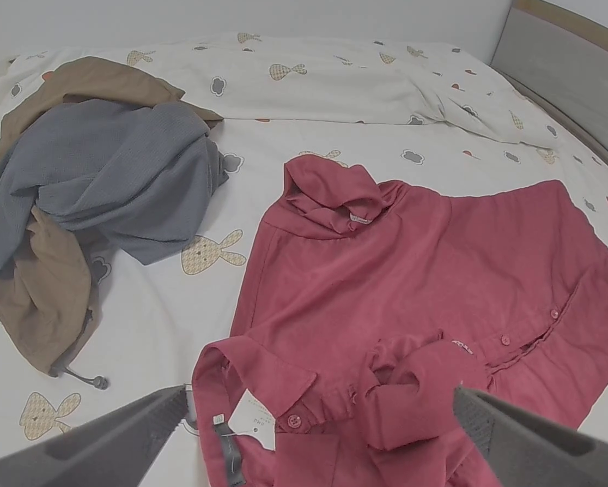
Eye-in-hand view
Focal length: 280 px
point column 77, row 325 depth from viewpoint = 252 mm
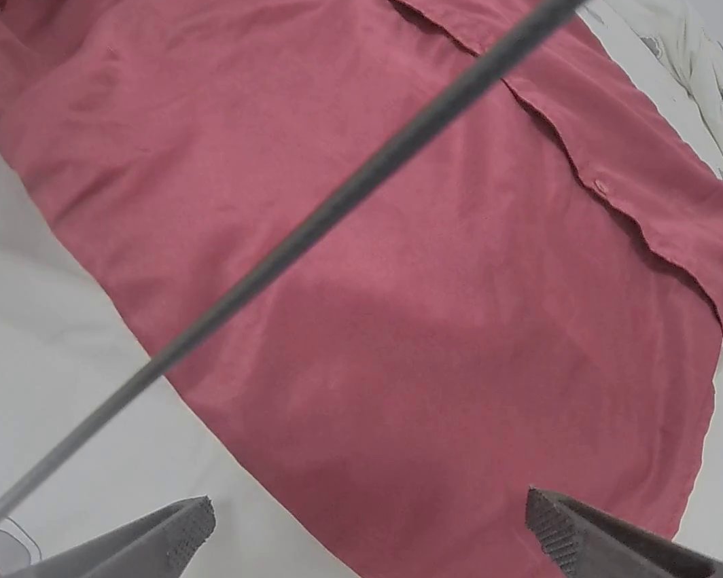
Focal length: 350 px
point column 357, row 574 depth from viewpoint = 97 mm
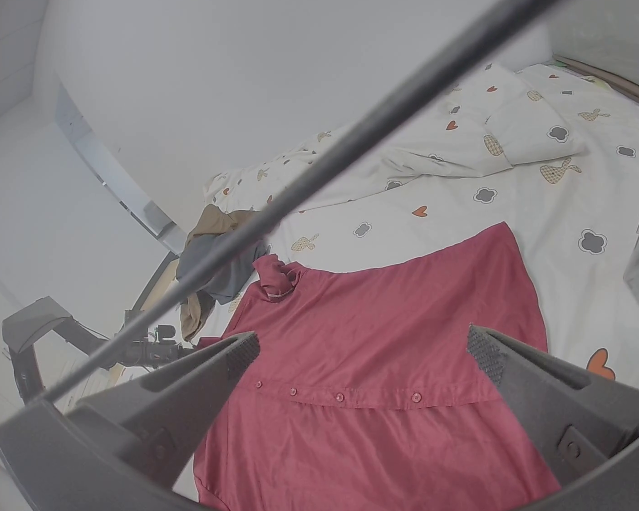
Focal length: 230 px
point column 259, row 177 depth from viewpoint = 1105 mm
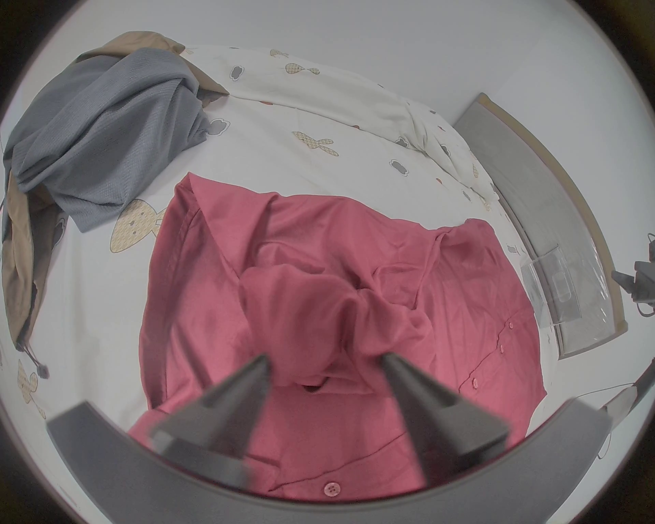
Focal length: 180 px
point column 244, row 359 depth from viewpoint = 95 mm
